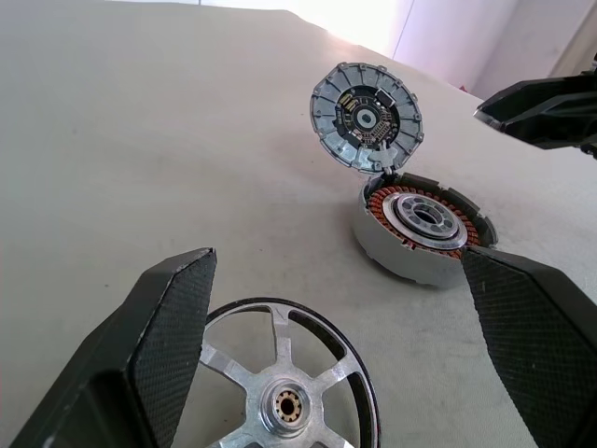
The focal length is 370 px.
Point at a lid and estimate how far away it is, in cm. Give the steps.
Position in the image: (366, 116)
Edges: (325, 77), (407, 159)
Apparent size = sqrt((407 - 325)**2 + (159 - 77)**2) = 116 px
True size ~ 7.7 cm
Depth = focal length * true size / apparent size = 370 * 7.7 / 116 = 24.6 cm
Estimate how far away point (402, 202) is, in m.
0.23
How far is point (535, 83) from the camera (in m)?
0.20
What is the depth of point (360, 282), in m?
0.20
